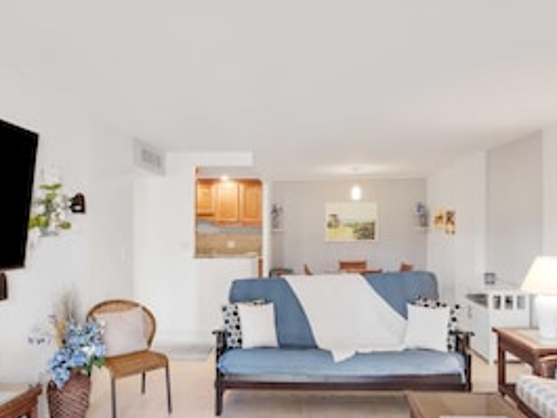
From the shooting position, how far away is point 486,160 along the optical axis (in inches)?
212

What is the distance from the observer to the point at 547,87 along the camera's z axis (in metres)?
2.95

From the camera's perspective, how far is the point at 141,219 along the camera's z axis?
18.5ft

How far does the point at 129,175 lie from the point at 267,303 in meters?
1.73

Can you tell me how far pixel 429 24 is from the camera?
205 centimetres

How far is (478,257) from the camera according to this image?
5424 millimetres

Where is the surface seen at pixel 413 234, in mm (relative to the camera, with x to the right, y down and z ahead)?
(2372, 471, 8034)

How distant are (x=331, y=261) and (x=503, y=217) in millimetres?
3627

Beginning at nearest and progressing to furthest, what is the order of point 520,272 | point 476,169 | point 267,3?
1. point 267,3
2. point 520,272
3. point 476,169

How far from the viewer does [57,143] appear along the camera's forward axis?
3.09 meters

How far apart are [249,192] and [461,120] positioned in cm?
421

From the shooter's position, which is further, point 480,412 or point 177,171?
point 177,171

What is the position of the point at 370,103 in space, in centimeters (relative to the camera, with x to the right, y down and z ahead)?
(67, -74, 334)

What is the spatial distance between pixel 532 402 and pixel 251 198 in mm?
5399

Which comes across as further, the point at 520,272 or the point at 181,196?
the point at 181,196

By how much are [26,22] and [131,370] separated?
2249mm

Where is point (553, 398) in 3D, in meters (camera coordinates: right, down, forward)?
(1.52, 1.05, 2.47)

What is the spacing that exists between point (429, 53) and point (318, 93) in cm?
87

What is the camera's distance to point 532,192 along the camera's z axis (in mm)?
4376

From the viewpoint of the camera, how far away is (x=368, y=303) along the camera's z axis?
396cm

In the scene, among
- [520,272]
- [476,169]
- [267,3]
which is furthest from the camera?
[476,169]

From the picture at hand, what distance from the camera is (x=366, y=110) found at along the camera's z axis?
11.5 ft

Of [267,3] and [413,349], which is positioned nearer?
[267,3]
